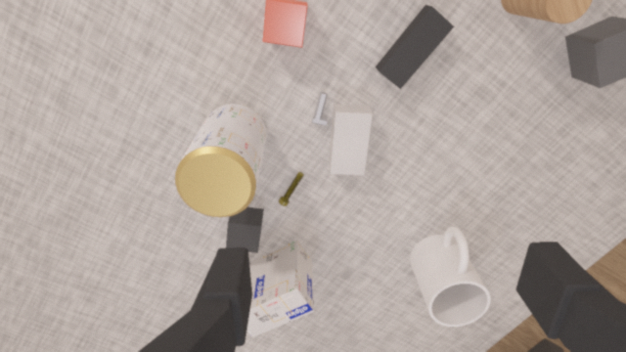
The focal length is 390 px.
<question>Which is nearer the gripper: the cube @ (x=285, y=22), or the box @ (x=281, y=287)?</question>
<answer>the cube</answer>
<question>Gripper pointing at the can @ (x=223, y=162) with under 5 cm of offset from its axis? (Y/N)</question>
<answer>N</answer>
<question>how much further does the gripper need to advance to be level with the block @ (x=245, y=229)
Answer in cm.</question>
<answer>28 cm</answer>
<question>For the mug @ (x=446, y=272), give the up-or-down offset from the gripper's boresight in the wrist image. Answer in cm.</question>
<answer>down by 22 cm</answer>
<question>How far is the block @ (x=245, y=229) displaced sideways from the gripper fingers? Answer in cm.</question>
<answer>left by 9 cm</answer>
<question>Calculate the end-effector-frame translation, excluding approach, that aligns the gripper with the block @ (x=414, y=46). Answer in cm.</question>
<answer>right by 8 cm; up by 1 cm</answer>
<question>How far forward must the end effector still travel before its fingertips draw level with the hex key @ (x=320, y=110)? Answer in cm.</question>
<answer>31 cm</answer>
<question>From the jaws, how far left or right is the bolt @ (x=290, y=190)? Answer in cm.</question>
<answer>left by 4 cm</answer>
